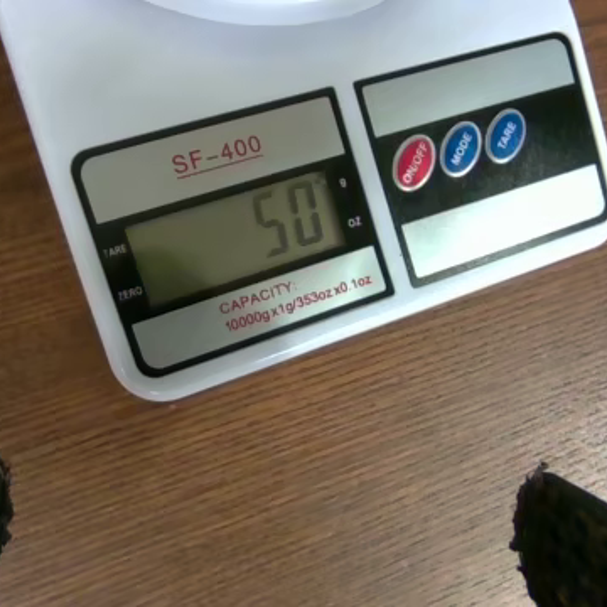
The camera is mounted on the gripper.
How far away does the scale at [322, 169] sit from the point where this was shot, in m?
Roughly 0.140 meters from the viewpoint.
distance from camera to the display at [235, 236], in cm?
13.6 centimeters.
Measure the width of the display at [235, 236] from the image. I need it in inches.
Roughly 0.8 inches.
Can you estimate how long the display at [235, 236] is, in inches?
About 2.0 inches, I think.
